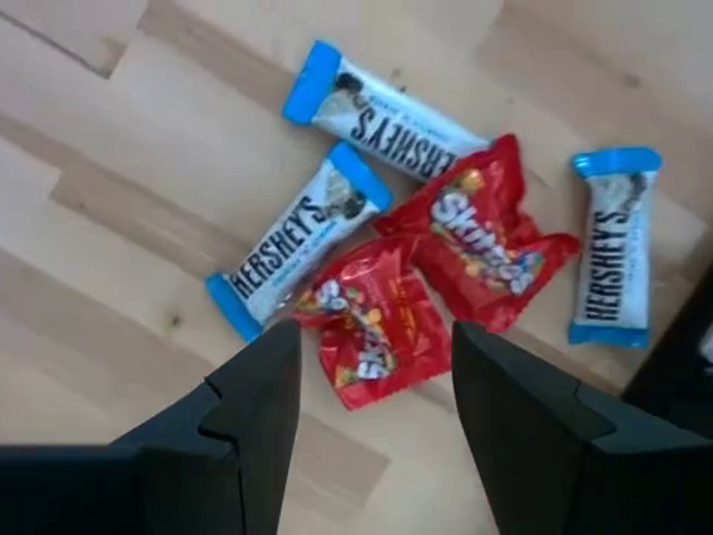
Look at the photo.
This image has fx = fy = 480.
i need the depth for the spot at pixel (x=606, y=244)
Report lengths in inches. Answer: 8.5in
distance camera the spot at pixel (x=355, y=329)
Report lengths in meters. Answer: 0.211m
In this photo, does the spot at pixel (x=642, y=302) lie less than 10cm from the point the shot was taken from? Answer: no
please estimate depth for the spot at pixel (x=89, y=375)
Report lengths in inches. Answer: 8.7in
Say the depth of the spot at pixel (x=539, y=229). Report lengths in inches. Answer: 8.9in
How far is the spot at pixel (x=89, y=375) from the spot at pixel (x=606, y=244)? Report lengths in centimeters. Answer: 24.2cm
